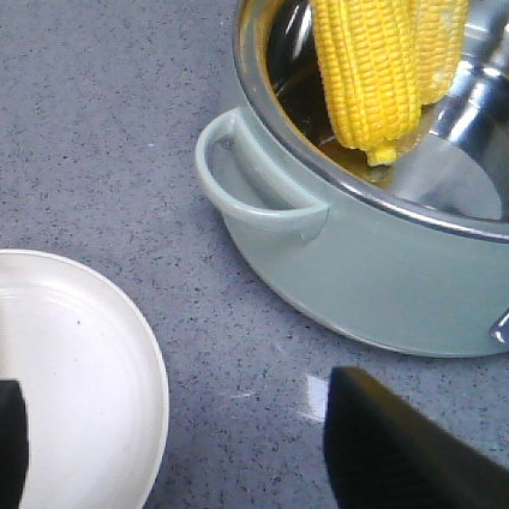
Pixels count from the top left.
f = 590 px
sideways offset the pot vs gripper
Answer in a sentence. To be in line with the pot, the fingertips should slide 11.3 centimetres right.
sideways offset the white plate vs gripper
Answer in a sentence. To be in line with the white plate, the fingertips should slide 6.1 centimetres left.
How far ahead of the fingertips, along the gripper's axis, is the pot? Answer in a sentence. Counting only the direction the gripper points, the pot is ahead of the jaw tips by 13.4 centimetres.
